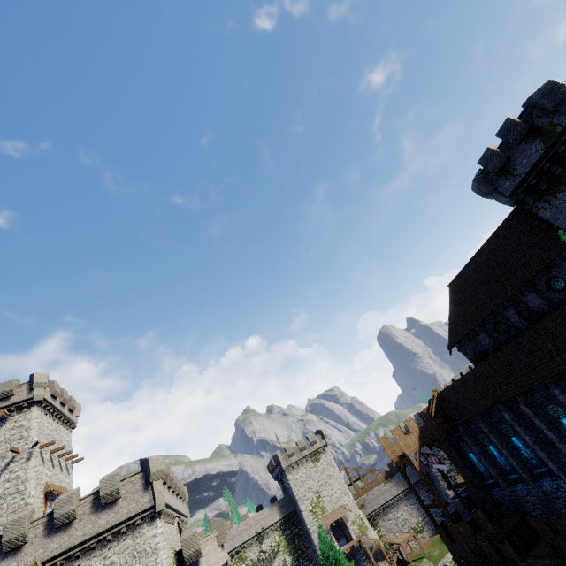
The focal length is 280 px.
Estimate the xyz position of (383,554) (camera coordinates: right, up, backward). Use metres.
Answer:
(16.75, -45.23, -47.22)

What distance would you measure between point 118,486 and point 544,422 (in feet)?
111

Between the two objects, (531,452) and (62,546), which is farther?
(531,452)

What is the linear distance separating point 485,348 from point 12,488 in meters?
46.8

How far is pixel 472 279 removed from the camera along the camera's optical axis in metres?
29.1

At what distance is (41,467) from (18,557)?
436 inches

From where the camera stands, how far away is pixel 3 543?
19.8m

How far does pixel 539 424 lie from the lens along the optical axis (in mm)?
21812

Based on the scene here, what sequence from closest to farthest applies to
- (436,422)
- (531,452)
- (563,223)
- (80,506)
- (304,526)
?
(563,223) → (80,506) → (531,452) → (436,422) → (304,526)

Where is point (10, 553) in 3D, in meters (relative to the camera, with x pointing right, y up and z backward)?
(-19.12, -18.93, -19.83)

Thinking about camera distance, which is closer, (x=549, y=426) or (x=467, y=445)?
(x=549, y=426)

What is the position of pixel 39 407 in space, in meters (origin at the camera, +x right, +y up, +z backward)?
(-27.27, -13.91, -31.67)

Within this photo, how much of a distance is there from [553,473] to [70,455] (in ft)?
166

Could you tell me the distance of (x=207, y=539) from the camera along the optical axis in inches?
1010

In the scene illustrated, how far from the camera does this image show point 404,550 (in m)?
44.9

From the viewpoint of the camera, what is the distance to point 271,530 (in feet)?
163

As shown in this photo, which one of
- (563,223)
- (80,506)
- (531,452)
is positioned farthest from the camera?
(531,452)

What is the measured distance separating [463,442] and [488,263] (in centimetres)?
1850

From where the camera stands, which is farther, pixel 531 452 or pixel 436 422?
pixel 436 422

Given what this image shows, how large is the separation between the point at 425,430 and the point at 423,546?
124ft

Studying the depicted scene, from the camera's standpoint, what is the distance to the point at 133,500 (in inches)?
890

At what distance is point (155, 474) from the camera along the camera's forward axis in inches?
934

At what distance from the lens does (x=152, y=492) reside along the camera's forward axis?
23078 mm
